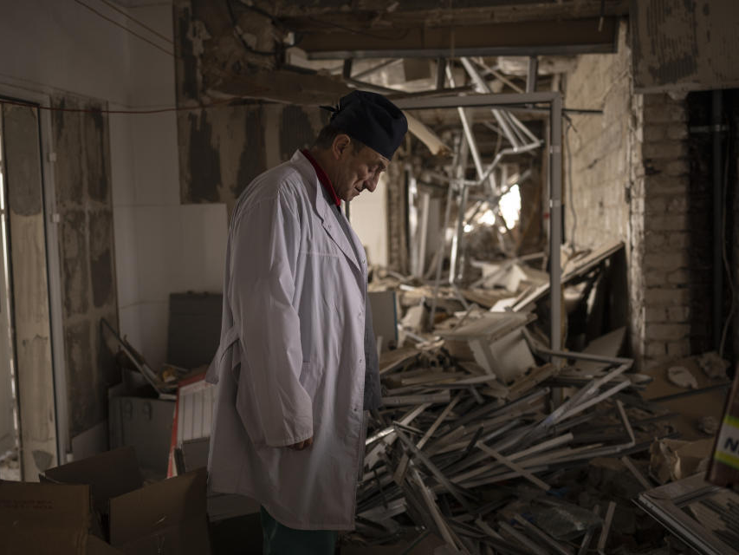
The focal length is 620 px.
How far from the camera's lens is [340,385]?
71.6 inches

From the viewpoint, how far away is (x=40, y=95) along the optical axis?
3.30 metres

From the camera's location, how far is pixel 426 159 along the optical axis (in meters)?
13.5

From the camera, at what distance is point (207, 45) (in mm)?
4104

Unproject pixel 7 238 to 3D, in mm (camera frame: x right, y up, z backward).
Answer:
(-1948, 212, -3389)

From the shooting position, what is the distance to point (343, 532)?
2.68 m

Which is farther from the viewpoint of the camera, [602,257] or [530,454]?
[602,257]

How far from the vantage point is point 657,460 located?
2959 mm

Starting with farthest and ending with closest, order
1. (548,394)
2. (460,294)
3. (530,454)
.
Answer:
(460,294) > (548,394) > (530,454)

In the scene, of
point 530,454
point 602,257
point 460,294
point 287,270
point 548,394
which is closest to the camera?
point 287,270

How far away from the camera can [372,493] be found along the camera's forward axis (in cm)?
297

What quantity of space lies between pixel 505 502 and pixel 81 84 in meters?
3.24

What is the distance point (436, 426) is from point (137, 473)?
1507mm

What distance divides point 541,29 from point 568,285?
2036mm

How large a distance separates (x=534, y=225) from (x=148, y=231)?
9269 millimetres

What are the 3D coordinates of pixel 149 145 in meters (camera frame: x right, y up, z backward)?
(-1.46, 0.88, -4.16)

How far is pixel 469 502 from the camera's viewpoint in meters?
3.00

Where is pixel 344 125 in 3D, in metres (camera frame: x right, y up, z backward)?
(-0.07, 0.44, -1.81)

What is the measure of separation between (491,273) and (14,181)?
6.81 metres

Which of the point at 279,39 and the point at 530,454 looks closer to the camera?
the point at 530,454

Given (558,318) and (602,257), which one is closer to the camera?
(558,318)

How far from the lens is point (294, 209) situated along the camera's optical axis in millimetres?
1700

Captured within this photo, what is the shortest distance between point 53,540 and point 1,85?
2.24 meters
